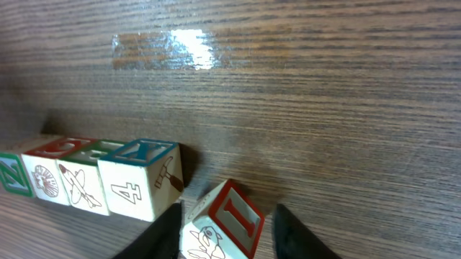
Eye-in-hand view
Input: distance left right from fingers to the small wooden cube located at (x=140, y=169)?
Output: 3.9 centimeters to the left
Input: Tell me how much farther the gripper must advance to line up with the small wooden cube located at (x=140, y=169).
Output: approximately 1.4 centimeters
